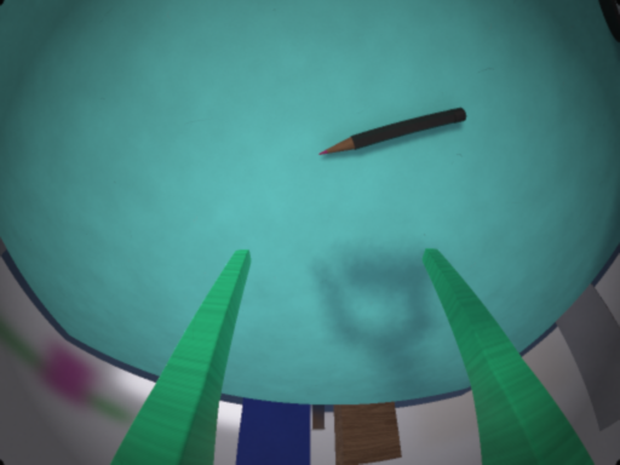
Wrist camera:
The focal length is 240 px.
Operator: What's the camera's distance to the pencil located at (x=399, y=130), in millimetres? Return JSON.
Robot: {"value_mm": 114}
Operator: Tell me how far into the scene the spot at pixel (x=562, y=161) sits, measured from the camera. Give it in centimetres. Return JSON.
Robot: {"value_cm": 11.8}
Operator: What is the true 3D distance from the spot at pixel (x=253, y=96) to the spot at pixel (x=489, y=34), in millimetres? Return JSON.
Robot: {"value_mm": 149}
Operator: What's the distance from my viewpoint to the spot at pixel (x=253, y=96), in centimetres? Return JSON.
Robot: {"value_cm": 11.1}
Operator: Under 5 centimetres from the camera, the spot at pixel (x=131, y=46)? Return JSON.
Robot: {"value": false}
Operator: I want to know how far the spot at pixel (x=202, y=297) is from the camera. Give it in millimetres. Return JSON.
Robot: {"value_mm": 214}
